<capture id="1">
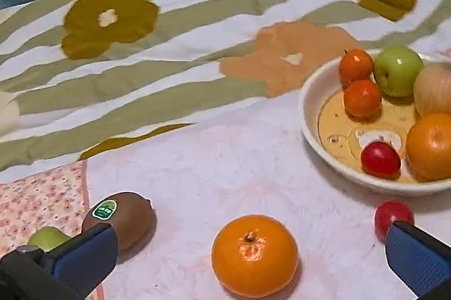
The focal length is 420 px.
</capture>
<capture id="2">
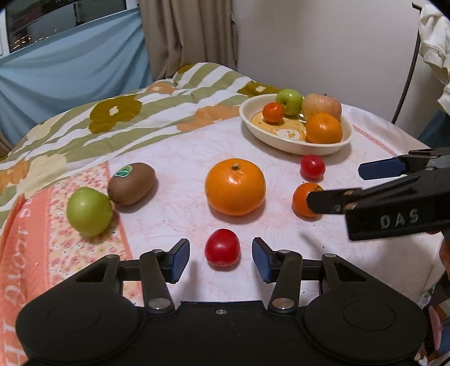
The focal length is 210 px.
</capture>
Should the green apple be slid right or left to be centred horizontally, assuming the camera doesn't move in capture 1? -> left
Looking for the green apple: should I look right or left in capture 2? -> left
